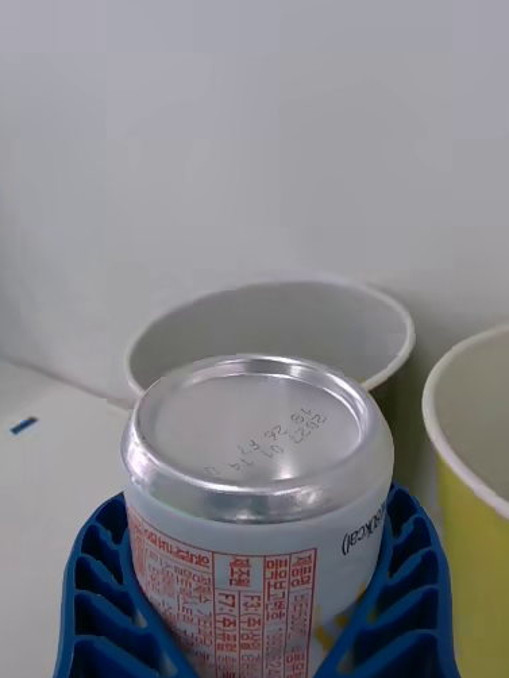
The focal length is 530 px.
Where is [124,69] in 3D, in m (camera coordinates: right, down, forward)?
(-0.122, -0.254, 0.484)

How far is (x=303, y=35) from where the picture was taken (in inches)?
14.57

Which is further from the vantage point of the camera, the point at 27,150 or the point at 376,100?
the point at 27,150

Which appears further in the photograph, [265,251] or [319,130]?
[265,251]

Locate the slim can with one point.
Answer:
(258, 447)

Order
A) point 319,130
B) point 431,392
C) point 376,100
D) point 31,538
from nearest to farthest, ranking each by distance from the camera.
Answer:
point 431,392, point 376,100, point 319,130, point 31,538

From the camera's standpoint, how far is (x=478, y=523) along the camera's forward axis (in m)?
0.245

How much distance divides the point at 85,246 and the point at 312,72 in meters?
0.372

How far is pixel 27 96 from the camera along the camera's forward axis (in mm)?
585

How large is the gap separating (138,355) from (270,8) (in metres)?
0.273

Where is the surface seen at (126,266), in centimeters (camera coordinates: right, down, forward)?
(-14.8, -8.4, 60.9)

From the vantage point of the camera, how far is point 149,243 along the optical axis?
1.863 ft

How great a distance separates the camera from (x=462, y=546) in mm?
277

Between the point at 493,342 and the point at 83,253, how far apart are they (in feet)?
1.627

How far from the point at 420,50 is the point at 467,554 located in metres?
0.298

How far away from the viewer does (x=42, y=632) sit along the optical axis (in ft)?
1.503

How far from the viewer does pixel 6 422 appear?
0.755 meters

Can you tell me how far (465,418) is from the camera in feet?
1.048
